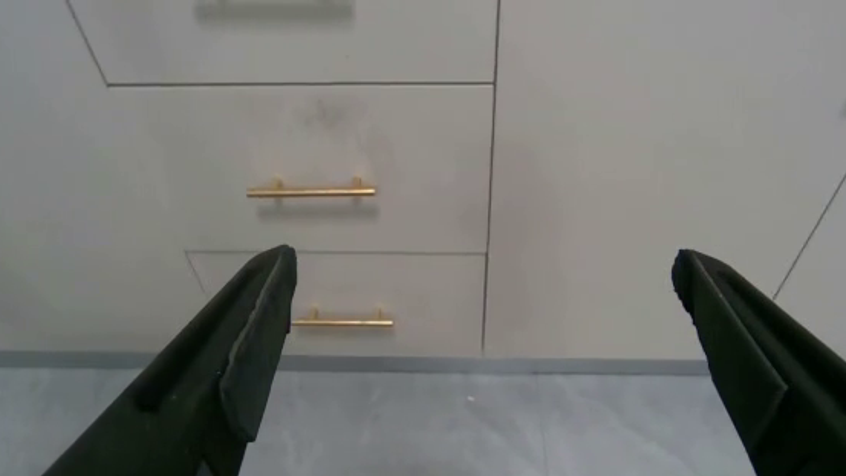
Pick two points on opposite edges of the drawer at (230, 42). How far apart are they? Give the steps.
Actual span ≈ 40.8 cm
Opposite edges: (87, 42), (494, 42)
Apparent span = 494 - 87 = 407 px
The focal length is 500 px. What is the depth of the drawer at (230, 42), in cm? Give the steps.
Depth = focal length · actual span / apparent span = 500 · 40.8 / 407 = 50.1 cm
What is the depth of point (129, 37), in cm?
49.7
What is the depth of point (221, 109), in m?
0.548
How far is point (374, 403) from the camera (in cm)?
83.4
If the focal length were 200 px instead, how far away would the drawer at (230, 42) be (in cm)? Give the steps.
Depth = focal length · actual span / apparent span = 200 · 40.8 / 407 = 20.0 cm
